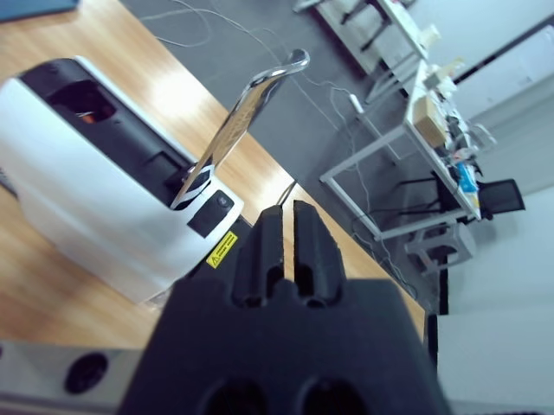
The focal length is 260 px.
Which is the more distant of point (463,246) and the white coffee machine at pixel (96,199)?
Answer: point (463,246)
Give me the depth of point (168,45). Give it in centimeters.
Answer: 154.1
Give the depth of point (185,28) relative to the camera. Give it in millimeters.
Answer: 1672
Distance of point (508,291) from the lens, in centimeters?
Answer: 212.9
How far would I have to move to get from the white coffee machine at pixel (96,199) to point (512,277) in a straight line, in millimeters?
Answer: 2947
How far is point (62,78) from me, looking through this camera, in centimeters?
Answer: 19.2
